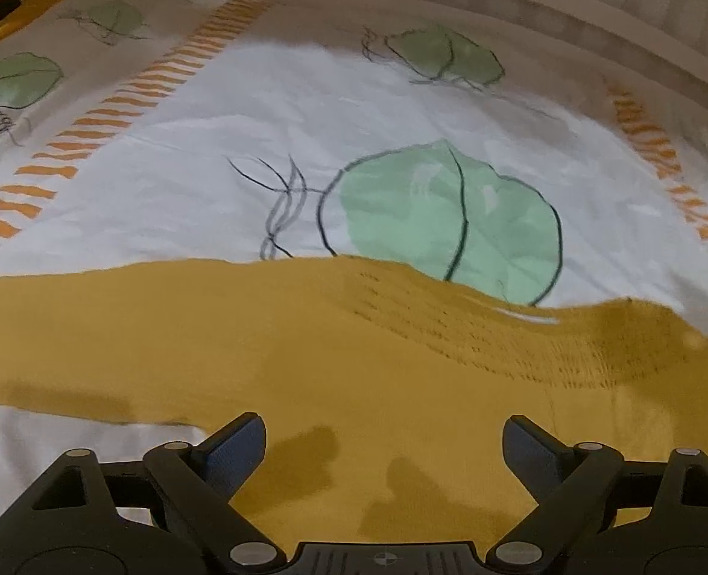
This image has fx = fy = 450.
From where this photo was taken, how far away is the mustard garment at pixel [330, 351] (centimeters)? Return JSON.
=> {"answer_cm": 27}
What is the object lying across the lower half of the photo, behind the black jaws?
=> A knitted long-sleeved top
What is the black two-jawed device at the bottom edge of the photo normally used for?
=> It is normally used for grasping and holding objects.
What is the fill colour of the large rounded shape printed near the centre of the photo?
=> The large rounded shape is filled with pale green.
What's the z-distance of point [146, 33] from the camera (centimeters)? Return JSON.
=> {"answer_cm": 63}
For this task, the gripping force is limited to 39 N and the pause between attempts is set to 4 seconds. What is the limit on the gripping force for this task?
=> The gripping force is limited to 39 N.
